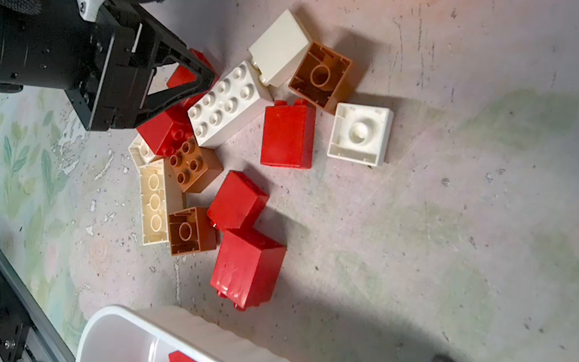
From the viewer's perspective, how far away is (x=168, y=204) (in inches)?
11.80

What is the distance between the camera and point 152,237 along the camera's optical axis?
0.309 metres

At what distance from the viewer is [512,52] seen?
0.215m

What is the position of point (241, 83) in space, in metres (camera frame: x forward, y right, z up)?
(0.277, -0.037, 0.067)

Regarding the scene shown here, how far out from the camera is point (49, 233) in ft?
1.386

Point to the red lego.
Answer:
(183, 76)

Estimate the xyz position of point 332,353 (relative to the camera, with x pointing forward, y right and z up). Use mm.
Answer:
(252, 24, -100)

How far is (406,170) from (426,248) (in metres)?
0.042

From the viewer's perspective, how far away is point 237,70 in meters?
0.276

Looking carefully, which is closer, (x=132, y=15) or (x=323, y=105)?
(x=132, y=15)

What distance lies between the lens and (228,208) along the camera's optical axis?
0.277 metres

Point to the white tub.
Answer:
[206,330]

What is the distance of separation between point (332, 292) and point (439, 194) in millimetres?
84

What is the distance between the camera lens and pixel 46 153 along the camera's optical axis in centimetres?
43.9

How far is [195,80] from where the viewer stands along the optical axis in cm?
27.2

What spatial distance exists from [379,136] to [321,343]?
12.7cm

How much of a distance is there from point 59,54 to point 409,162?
0.210 m

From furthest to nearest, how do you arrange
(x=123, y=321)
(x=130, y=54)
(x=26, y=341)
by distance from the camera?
(x=26, y=341), (x=123, y=321), (x=130, y=54)

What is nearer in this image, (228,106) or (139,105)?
(139,105)
